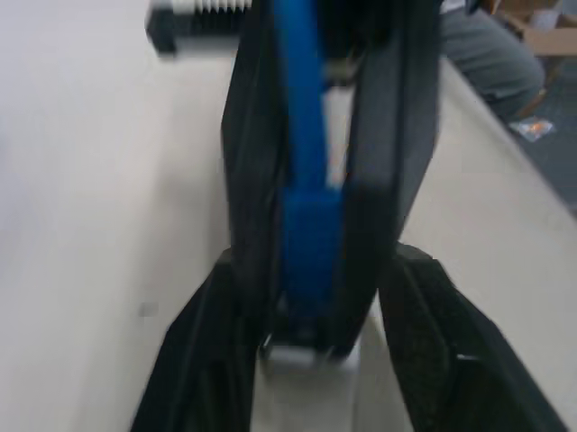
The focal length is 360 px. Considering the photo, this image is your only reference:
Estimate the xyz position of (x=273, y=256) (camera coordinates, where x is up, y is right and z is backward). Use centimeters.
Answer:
(-0.7, -0.3, -6.9)

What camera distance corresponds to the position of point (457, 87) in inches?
8.64

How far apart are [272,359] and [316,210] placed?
3.8cm

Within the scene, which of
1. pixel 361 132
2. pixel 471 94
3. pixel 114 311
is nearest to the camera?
pixel 361 132

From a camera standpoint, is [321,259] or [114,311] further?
[114,311]

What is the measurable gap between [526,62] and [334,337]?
1.06 metres

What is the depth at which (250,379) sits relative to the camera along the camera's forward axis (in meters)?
0.08

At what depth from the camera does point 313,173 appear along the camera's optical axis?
0.06 meters

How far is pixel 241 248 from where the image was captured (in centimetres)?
6.9

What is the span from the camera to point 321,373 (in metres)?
0.09

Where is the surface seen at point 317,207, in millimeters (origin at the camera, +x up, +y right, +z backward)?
(2, 5, -63)

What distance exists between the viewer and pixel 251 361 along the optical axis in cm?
7.8

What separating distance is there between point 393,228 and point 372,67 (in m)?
0.03

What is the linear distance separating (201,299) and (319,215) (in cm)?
3.2

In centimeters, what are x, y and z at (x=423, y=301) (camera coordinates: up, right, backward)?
(-1.6, 2.6, -6.9)

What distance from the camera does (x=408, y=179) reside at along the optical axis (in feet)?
0.20

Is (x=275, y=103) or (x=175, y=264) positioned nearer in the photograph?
(x=275, y=103)

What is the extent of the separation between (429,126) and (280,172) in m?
0.03

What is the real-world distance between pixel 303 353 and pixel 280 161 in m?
0.04

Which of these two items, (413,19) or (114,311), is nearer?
(413,19)

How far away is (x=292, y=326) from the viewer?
75 millimetres

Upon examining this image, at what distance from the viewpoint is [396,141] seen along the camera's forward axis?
0.198 ft

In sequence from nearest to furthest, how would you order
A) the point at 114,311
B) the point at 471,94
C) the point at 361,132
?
the point at 361,132 → the point at 114,311 → the point at 471,94
